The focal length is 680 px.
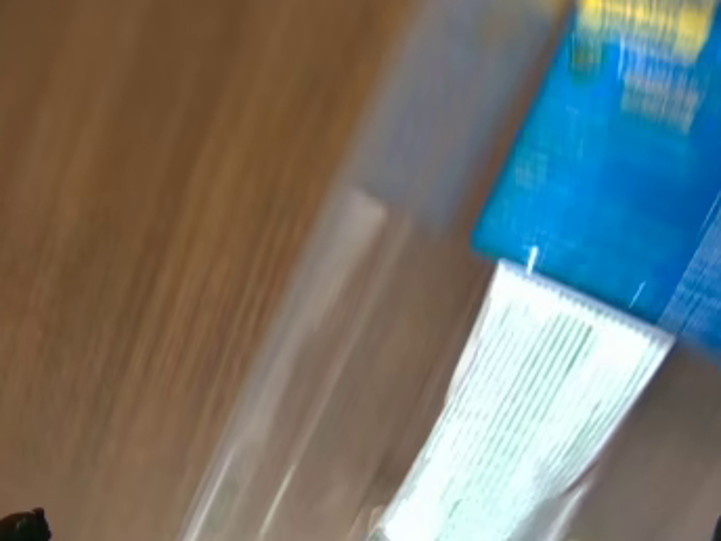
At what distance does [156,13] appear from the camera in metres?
0.283

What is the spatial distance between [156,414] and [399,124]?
0.151 meters

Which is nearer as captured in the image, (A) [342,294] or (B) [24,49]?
(A) [342,294]

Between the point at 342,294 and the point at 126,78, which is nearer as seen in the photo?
the point at 342,294

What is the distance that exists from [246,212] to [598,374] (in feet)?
0.479

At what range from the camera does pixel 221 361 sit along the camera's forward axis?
26.4 centimetres

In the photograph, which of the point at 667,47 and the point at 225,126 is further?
the point at 225,126

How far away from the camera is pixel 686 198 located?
0.531ft

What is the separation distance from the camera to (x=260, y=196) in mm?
258

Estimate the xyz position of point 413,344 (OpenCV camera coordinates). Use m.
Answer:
(0.018, 0.026, 0.230)

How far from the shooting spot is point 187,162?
0.274 metres

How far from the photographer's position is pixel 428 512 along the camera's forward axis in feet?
0.609

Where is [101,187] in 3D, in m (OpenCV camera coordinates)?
(-0.109, -0.035, 0.293)

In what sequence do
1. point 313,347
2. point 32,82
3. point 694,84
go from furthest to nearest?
point 32,82, point 313,347, point 694,84

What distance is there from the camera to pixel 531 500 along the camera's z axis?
0.178 metres

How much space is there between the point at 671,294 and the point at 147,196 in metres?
0.204

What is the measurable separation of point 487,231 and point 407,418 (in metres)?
0.078

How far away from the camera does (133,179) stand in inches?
11.24

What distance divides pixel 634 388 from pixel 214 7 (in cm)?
20.9

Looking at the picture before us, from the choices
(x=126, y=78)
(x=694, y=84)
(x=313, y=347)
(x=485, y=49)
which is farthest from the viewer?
(x=126, y=78)

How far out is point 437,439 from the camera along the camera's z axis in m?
0.187

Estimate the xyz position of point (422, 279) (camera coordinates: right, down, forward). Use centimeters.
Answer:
(2.1, 0.3, 23.0)

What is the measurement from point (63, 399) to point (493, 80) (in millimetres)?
223
